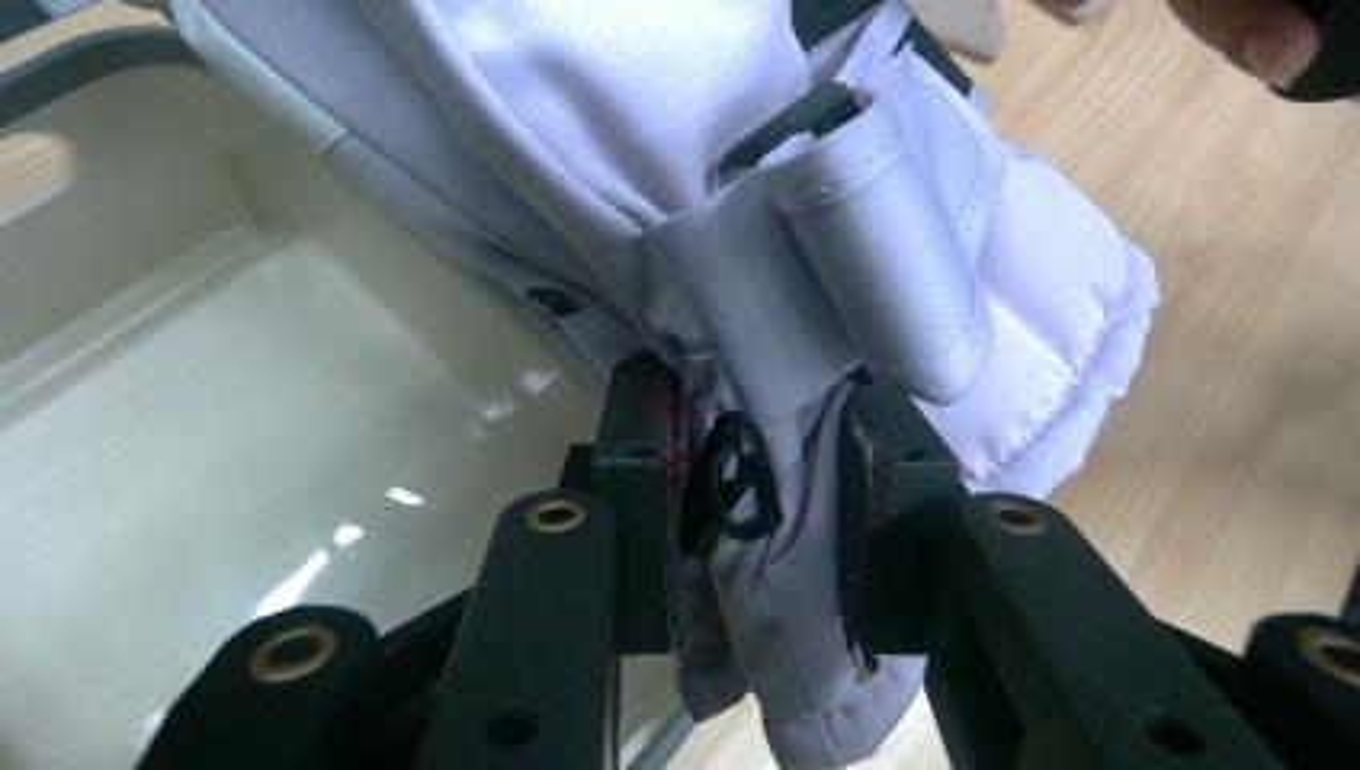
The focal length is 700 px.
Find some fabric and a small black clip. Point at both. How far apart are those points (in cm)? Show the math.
Fabric: pixel (899, 255), depth ≈ 6.9 cm
Small black clip: pixel (729, 466), depth ≈ 9.0 cm
Offset across the image ≈ 2.8 cm
Depth offset = 9.0 − 6.9 = 2.1 cm
Total distance = √(offset across the image² + depth offset²) = √(2.8² + 2.1²) = 3.5 cm
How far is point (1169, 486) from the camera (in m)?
0.301
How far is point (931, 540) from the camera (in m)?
0.078
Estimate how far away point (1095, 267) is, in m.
0.117
